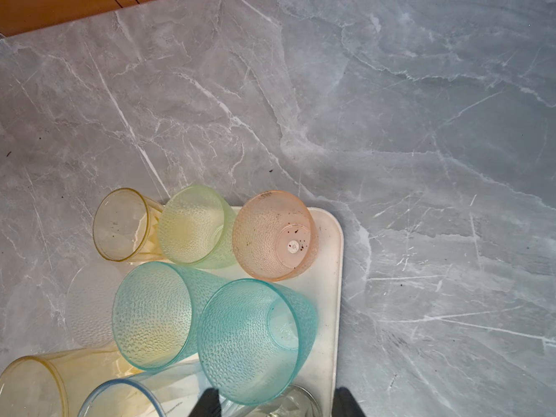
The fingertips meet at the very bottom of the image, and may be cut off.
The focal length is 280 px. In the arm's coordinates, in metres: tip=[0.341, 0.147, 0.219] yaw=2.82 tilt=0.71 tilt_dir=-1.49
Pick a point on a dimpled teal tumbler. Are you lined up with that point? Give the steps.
Dimpled teal tumbler: pixel (253, 367)
Where the gripper would land if it went straight down: (342, 331)
Offset right in the picture ≈ -0.048 m
Offset up in the picture ≈ -0.011 m
Picture right, in the arm's axes = (cos(yaw), sin(yaw)) = (cos(2.82), sin(2.82)) = (-0.949, 0.316)
Picture up, in the arm's axes = (-sin(yaw), cos(yaw)) = (-0.316, -0.949)
Move = offset right × picture right + offset up × picture up = -0.048 × (-0.949, 0.316) + (-0.011) × (-0.316, -0.949) = (0.049, -0.005) m
Target = tip + move = (0.341, 0.147) + (0.049, -0.005) = (0.390, 0.142) m
Length of the move = √(0.049² + (-0.005)²) = 0.049 m
Lined up (within 0.02 m)? 0.049 ≥ 0.02, so no
